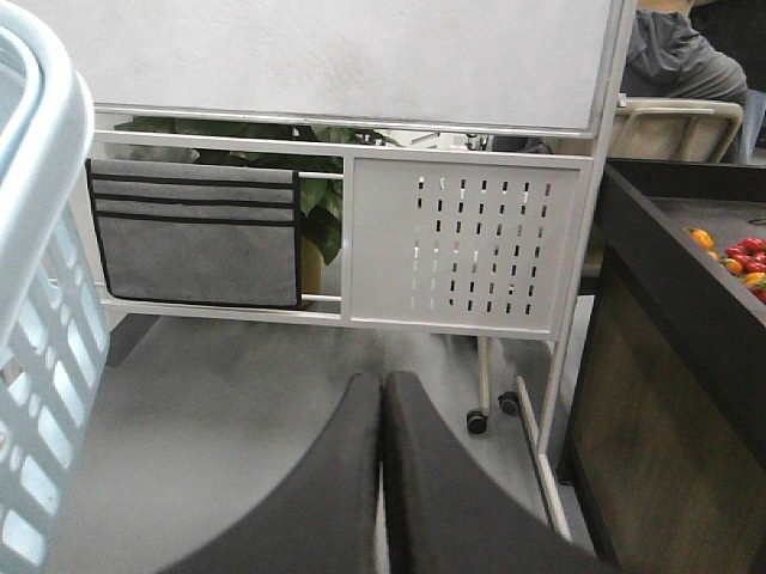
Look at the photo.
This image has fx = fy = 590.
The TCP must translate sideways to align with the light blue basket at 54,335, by twelve centimetres left.
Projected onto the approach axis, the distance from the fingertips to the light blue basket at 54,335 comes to nine centimetres.
